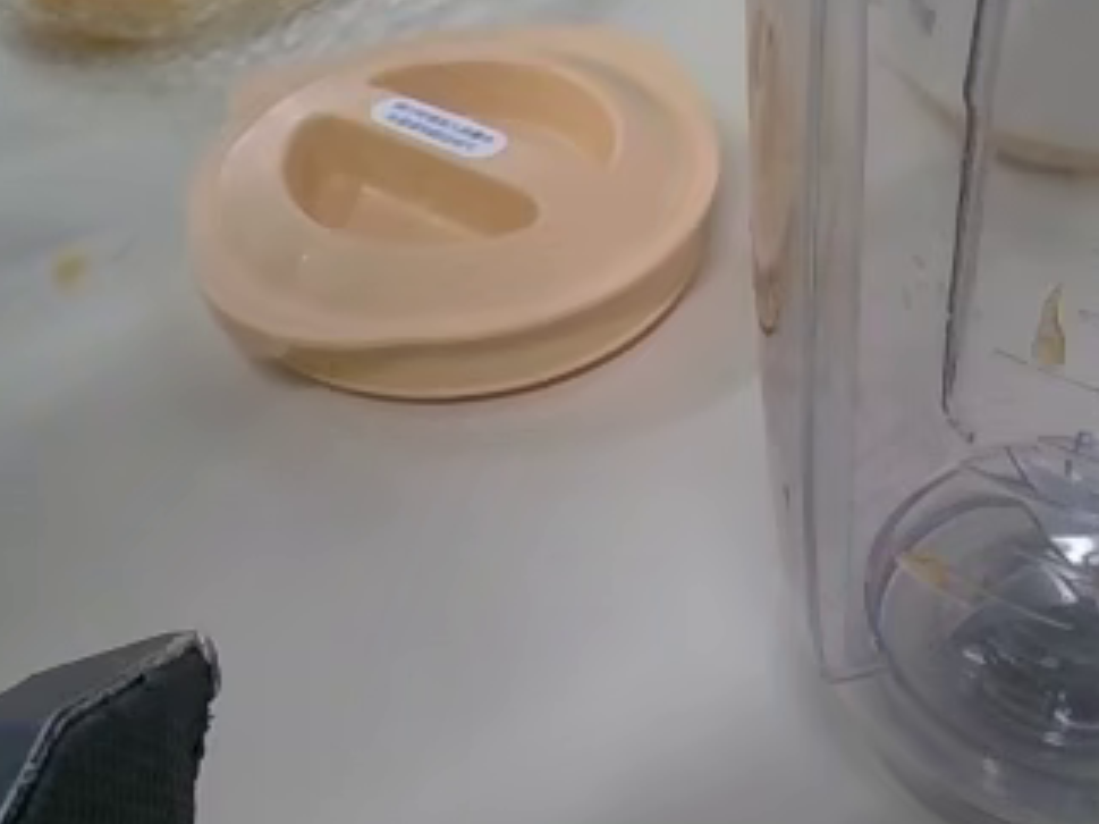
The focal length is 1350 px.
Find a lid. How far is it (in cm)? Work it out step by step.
Pixel: (430, 216)
Opposite edges: (190, 241), (712, 193)
Size in the image = sqrt((712 - 190)**2 + (241 - 193)**2) = 524 px
Real size ~ 12.2 cm
Depth = focal length * real size / size in the image = 1350 * 12.2 / 524 = 31.4 cm
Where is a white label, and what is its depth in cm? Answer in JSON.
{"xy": [447, 131], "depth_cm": 31.4}
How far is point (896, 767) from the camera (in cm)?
22.2
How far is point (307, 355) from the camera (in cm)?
30.2
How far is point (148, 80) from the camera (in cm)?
39.5
